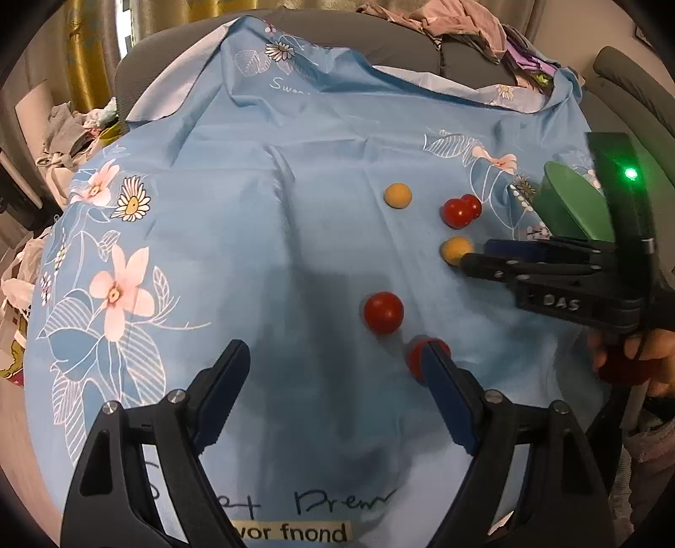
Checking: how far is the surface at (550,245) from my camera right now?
roughly 15.6 centimetres

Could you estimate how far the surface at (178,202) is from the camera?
roughly 21.3 centimetres

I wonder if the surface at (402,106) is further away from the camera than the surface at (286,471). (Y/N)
Y

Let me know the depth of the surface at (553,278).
roughly 10.6 centimetres

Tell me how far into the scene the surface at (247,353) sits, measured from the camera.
roughly 10.9 centimetres

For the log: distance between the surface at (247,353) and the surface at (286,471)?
roughly 8.0 centimetres

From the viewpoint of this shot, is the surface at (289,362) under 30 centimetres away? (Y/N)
Y

